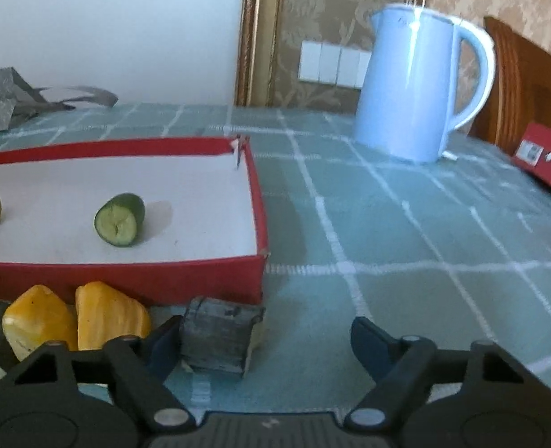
Query: From the camera's point of view, is the spot at (220, 287) or the spot at (88, 73) farther away?
Result: the spot at (88, 73)
Query: Is the spot at (497, 273) nearer the camera than the spot at (200, 164), or is it the reverse?
Result: the spot at (497, 273)
Query: At what distance from the camera does the spot at (193, 263) appear?
Result: 15.8 cm
Query: From where this photo was taken, how far away is the spot at (301, 297)?
Result: 19.5 cm
Query: How far does the spot at (288, 181) lie from the point of view of this shot?
Result: 33.9 cm
Query: Please estimate how far the spot at (301, 297) lies from the spot at (200, 164).
Result: 18.2 cm
Query: Not the pixel distance, the real one: how far is the spot at (220, 287) from the spot at (193, 263)?
Result: 2.2 cm
